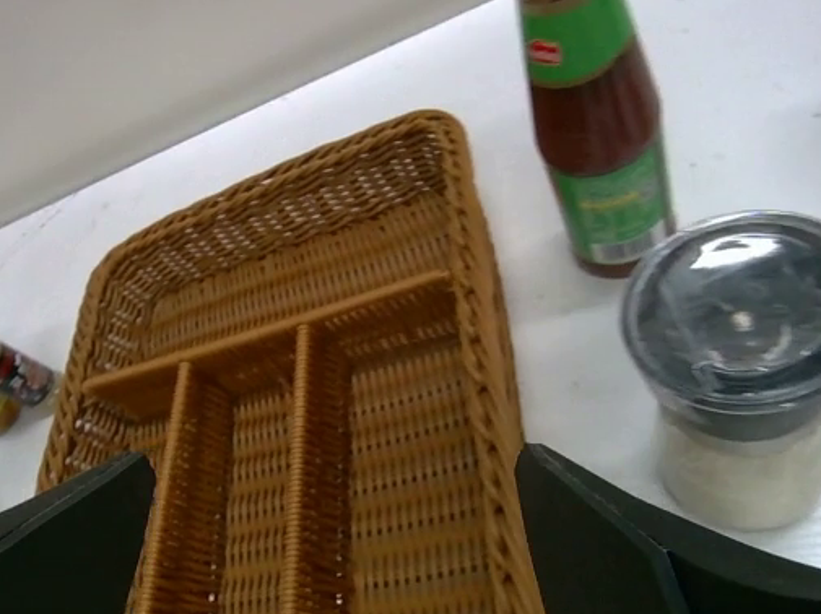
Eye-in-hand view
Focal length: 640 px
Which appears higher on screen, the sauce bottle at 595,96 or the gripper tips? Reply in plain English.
In the camera image, the sauce bottle at 595,96 appears higher than the gripper tips.
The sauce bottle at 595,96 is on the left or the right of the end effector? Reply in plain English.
Measured against the claw, the sauce bottle at 595,96 lies right.
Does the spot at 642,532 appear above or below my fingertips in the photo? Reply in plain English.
In the photo, the spot at 642,532 is below the fingertips.
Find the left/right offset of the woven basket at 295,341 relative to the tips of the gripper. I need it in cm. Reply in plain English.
In the left-right direction, the woven basket is displaced from the claw by 3 centimeters to the left.
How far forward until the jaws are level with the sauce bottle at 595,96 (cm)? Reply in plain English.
The approach depth from the fingertips to the sauce bottle at 595,96 is about 16 centimeters.
